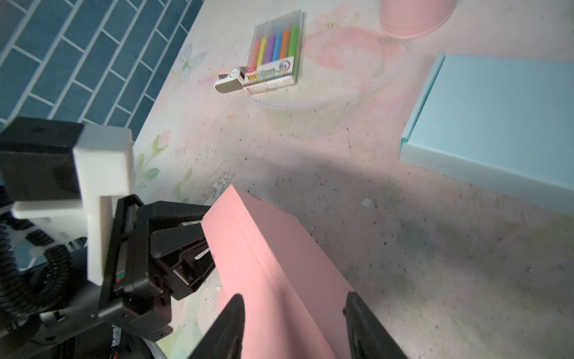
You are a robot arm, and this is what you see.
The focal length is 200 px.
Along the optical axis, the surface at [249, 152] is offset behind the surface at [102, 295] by 0.224 metres.
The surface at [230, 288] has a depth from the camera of 0.125 metres.
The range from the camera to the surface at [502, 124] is 0.180 metres.
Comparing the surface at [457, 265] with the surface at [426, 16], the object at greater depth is the surface at [426, 16].
